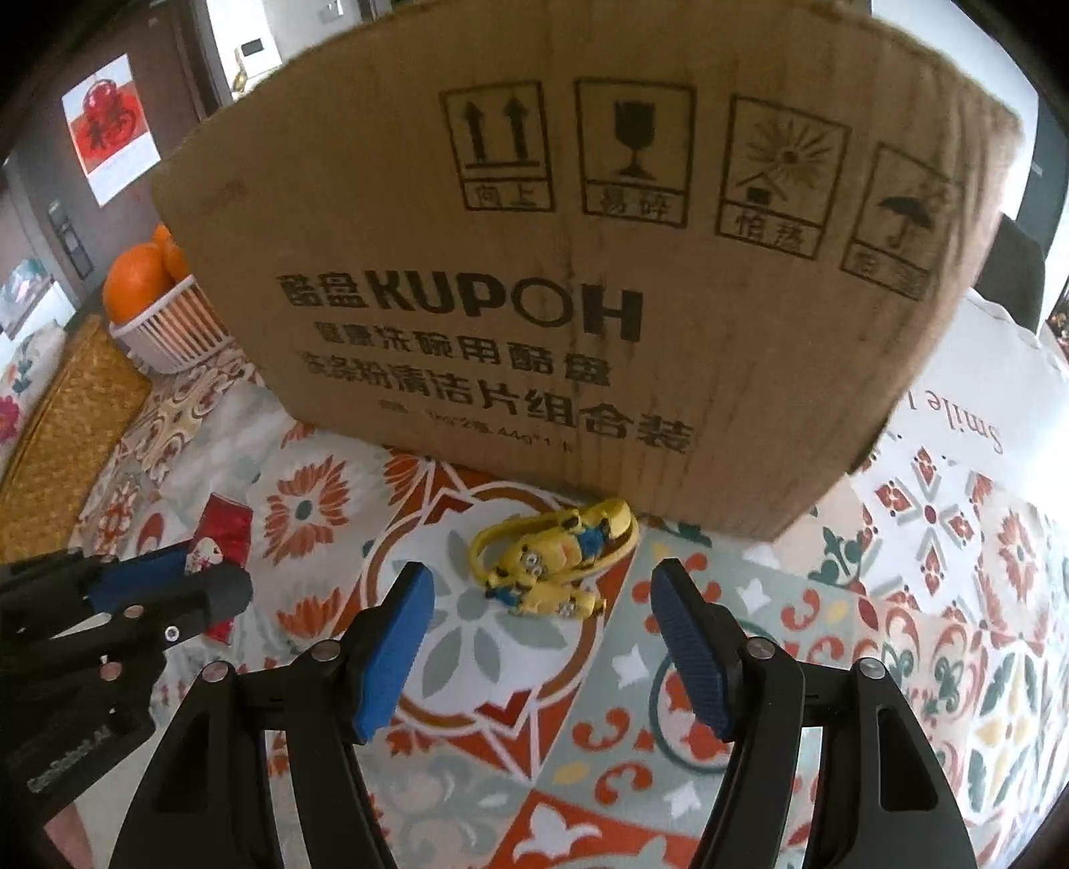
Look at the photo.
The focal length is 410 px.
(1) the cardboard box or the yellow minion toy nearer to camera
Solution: cardboard box
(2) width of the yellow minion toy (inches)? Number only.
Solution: 1.4
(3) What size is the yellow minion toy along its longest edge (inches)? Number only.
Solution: 2.0
